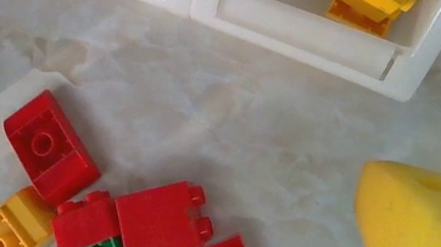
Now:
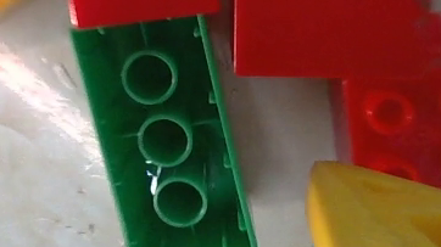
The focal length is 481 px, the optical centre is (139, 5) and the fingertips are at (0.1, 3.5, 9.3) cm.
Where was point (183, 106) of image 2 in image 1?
out of view
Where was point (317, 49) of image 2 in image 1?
[156, 243]
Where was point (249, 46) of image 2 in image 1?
out of view
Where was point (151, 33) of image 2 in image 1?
out of view
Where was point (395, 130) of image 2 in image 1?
out of view
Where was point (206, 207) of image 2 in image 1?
out of view
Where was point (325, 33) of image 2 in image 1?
[158, 235]
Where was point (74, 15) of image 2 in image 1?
out of view
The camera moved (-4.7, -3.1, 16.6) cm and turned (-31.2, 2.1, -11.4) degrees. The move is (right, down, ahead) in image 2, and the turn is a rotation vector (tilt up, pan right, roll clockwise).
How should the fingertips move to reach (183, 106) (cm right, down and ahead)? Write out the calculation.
Match in image 1: out of view, so can't triangulate
Estimated depth ~ 11.8 cm
Right of the camera = (x - centre x) * depth / focal length = (183 - 139) * 11.8 / 481 = 1.1 cm
Down from the camera = (y - centre y) * depth / focal length = (106 - 5) * 11.8 / 481 = 2.5 cm
Offset = (right, down, depth) - fingertips = (1.1, 2.5, 11.8) - (0.1, 3.5, 9.3) = (1.0, -1.0, 2.5) cm
Between the fingers? no
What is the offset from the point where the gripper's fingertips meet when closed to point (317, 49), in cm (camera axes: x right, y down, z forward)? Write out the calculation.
Match in image 1: (156, 243)
Lens distortion: small
Corrected for the turn = (156, 243) rotated by (31.2, -2.1, 11.4) degrees = (119, -37)
Parallax in x = 119 - 317 = -198 px
Pixels from centre = 119 - 139 = -20 px
Depth = (focal length * move right - pixels from centre * move ahead) / parallax = (481 * (-4.7) - (-20) * 16.6) / (-198) = (-2260.7 - (-332)) / (-198) = -1928.7 / (-198) = 9.7 cm
Right of the camera = (x - centre x) * depth / focal length = (317 - 139) * 9.7 / 481 = 3.6 cm
Down from the camera = (y - centre y) * depth / focal length = (49 - 5) * 9.7 / 481 = 0.9 cm
Offset = (right, down, depth) - fingertips = (3.6, 0.9, 9.7) - (0.1, 3.5, 9.3) = (3.5, -2.6, 0.4) cm
Between the fingers? no
